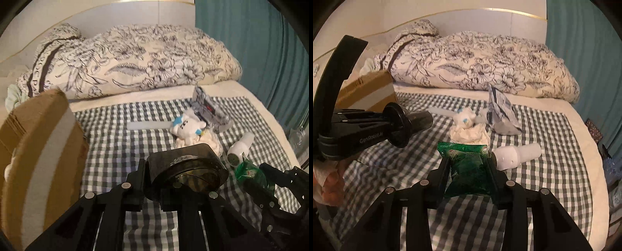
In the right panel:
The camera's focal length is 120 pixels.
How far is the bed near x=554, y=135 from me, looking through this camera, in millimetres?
It's 260 mm away.
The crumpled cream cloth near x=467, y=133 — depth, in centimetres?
Depth: 23.5 cm.
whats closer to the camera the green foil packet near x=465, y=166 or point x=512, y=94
Should be the green foil packet near x=465, y=166.
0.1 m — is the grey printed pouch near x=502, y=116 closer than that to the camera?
No.
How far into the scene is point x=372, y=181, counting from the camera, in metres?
Depth: 0.164 m.
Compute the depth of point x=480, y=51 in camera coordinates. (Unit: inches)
Point x=480, y=51 sits about 18.1 in away.
